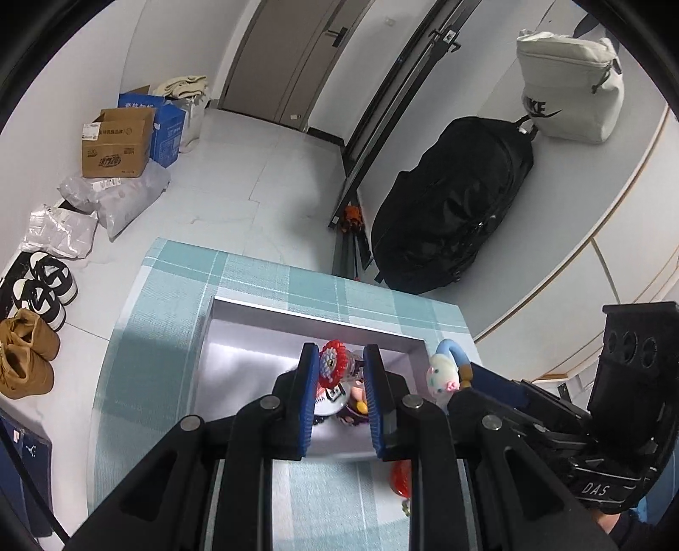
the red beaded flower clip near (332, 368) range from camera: 11.2 centimeters
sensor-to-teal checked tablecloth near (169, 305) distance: 19.6 centimeters
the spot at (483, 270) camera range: 50.6 centimeters
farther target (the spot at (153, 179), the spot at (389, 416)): The spot at (153, 179)
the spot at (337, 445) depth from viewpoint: 18.3 centimeters
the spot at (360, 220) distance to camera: 115.9 centimeters
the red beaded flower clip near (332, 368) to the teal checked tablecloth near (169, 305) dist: 16.9 centimeters
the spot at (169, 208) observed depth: 81.4 centimeters
